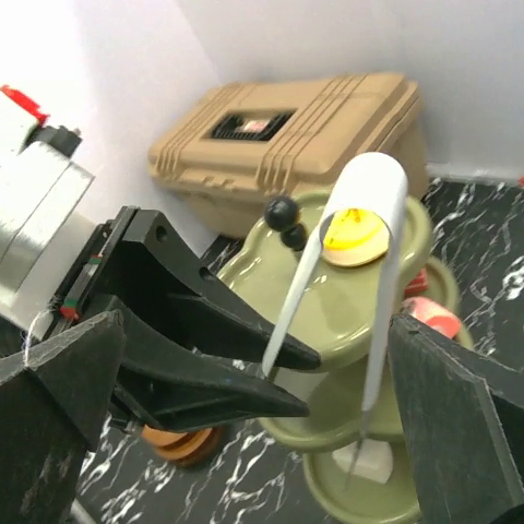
Input: How far forward, along the gripper's axis, is the black knob seen at (x=281, y=213) from the tips of the jaws?
A) 0.102 m B) 0.059 m C) 0.034 m D) 0.179 m
Output: D
Input: sideways offset the black knob seen at (x=281, y=213) vs gripper
(in meters)
Output: Right 0.013 m
